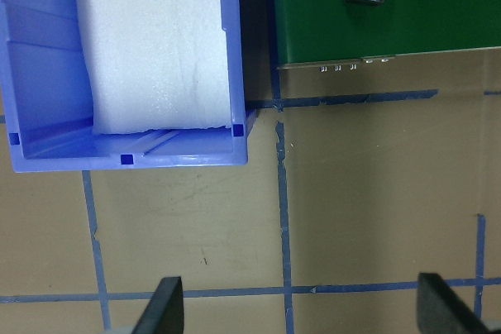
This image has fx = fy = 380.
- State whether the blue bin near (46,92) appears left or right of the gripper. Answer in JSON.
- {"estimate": "left"}
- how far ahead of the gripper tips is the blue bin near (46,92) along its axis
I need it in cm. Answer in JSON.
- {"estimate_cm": 20.6}
